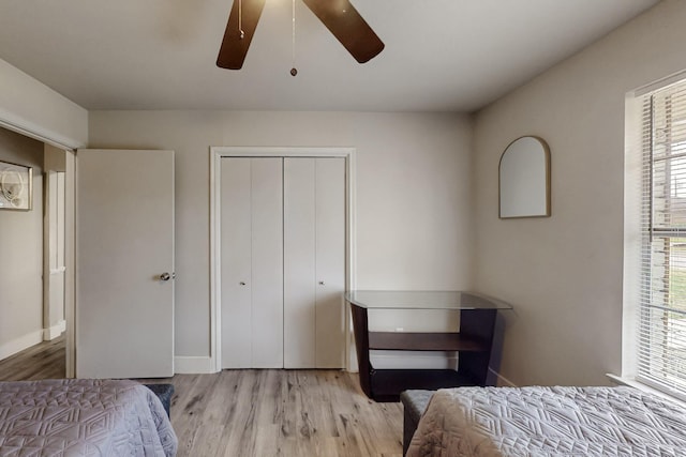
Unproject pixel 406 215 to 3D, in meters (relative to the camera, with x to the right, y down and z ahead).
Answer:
(0.58, -0.12, 2.98)

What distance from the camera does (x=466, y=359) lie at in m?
2.79

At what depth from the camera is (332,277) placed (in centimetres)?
297

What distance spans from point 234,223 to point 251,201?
0.81 feet

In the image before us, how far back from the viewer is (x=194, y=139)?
9.52 feet

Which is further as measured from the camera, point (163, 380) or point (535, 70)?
point (163, 380)

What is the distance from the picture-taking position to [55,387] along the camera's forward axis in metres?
1.37

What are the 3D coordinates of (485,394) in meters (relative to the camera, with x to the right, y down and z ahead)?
(0.58, 0.68, 1.33)

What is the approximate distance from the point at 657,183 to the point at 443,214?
5.09 ft

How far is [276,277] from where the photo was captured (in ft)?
9.68

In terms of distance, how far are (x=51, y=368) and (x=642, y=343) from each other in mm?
4462

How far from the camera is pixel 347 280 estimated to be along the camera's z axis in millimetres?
2963

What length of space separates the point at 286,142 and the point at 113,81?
131 centimetres

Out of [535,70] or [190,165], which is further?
[190,165]

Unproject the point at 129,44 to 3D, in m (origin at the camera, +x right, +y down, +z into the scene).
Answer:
(-1.22, -1.05, 1.85)

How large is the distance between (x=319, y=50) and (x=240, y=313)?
2224 millimetres

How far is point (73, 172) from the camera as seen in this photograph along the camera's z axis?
279 centimetres

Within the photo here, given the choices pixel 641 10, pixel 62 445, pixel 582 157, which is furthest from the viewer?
pixel 582 157

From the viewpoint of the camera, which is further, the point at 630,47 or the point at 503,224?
the point at 503,224

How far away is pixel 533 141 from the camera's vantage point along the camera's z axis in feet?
7.36

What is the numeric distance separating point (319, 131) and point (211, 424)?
2.41m

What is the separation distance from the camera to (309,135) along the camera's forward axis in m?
2.94

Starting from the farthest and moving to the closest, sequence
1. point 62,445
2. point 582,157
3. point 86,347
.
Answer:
point 86,347 → point 582,157 → point 62,445
